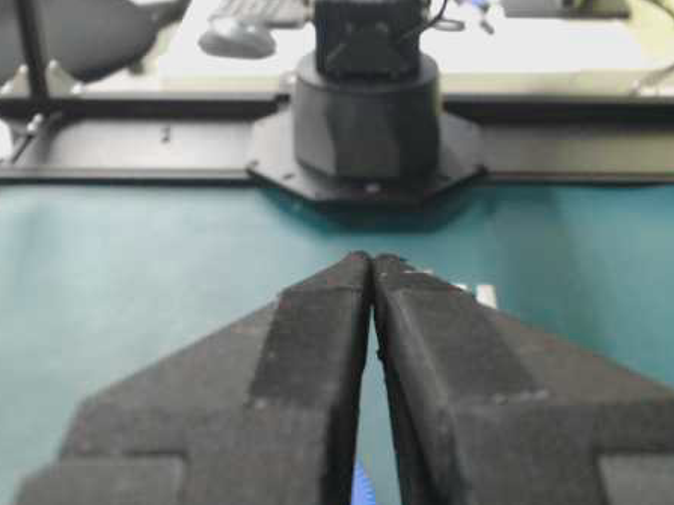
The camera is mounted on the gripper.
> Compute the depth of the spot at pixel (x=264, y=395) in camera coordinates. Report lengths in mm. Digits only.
96
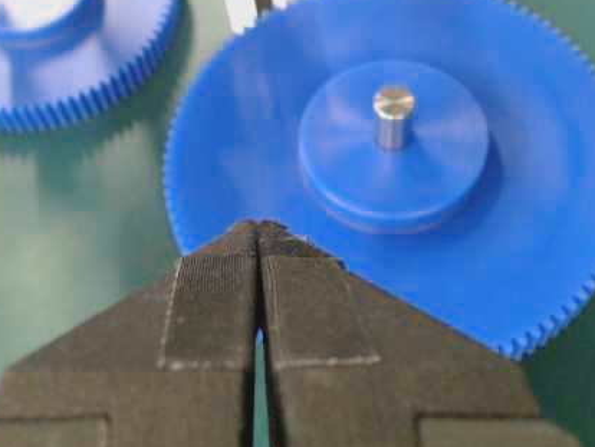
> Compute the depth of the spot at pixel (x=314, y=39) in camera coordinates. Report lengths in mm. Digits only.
320
